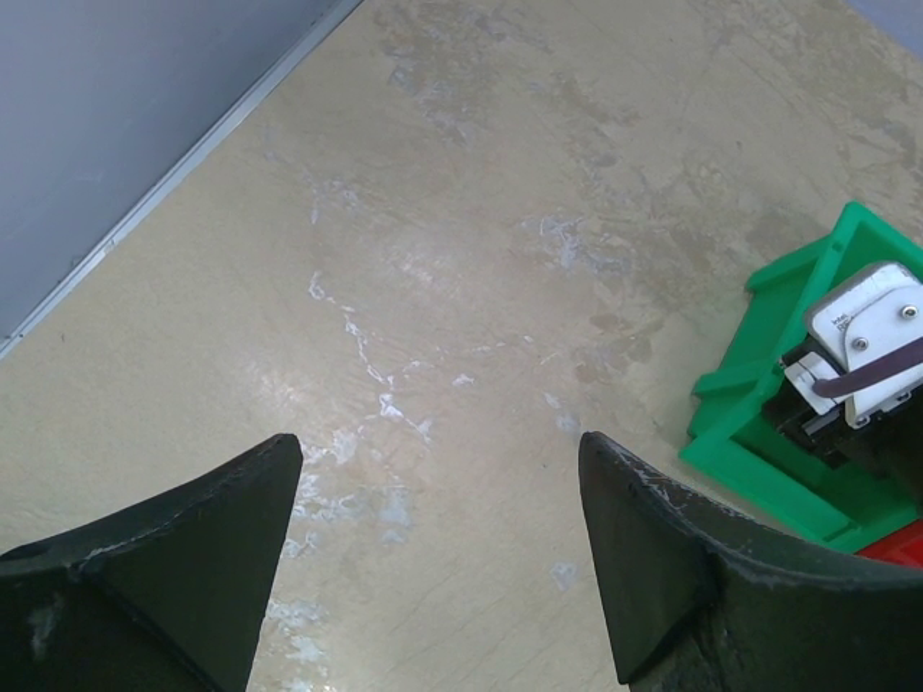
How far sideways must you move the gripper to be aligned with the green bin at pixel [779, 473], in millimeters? 197 mm right
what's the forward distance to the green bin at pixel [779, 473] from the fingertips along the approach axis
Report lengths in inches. 3.5 in
